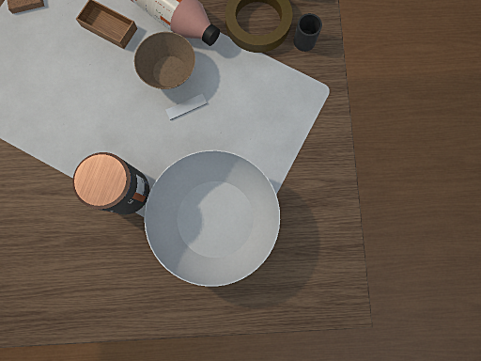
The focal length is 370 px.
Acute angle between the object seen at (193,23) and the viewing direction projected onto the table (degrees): 51 degrees
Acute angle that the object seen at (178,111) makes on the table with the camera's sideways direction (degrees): 25 degrees
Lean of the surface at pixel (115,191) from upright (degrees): 89 degrees
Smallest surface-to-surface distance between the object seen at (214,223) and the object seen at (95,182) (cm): 1.6 centimetres
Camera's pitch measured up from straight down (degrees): 9 degrees
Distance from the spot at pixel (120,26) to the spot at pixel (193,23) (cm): 13.9 centimetres
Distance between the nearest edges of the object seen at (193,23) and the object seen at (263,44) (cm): 1.7 centimetres
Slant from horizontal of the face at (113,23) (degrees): 1 degree
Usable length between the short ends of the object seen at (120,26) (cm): 8.1 centimetres
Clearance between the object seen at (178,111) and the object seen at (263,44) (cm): 10.2 centimetres
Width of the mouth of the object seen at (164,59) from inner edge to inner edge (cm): 9.2 centimetres
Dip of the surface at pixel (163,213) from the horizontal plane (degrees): 52 degrees
